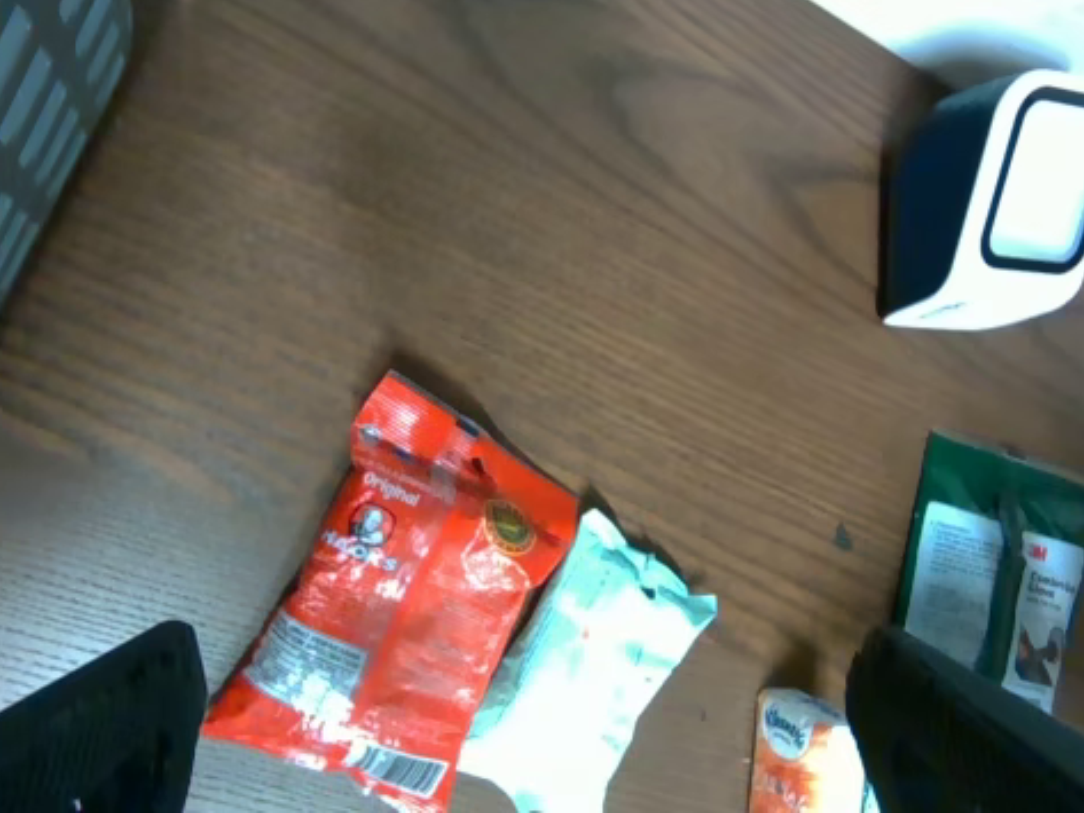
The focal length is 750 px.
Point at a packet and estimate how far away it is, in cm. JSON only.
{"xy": [356, 695], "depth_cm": 29.7}
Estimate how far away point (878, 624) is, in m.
0.420
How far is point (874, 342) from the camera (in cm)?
42.1
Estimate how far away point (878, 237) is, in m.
0.423
